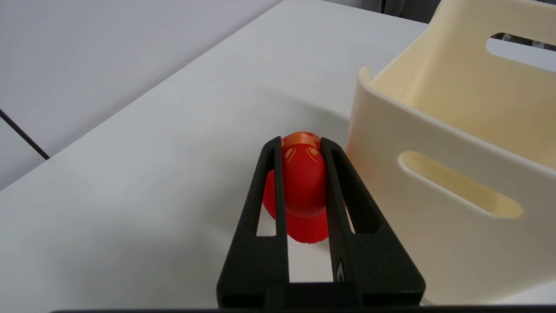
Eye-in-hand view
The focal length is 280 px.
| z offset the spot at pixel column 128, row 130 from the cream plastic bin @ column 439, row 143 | 18 cm |
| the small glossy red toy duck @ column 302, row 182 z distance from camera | 11 cm |
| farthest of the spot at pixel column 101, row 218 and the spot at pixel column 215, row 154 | the spot at pixel column 215, row 154 |
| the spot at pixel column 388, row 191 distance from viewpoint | 13 cm |
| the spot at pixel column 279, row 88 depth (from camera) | 32 cm |
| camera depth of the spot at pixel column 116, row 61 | 28 cm |
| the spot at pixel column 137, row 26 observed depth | 28 cm |
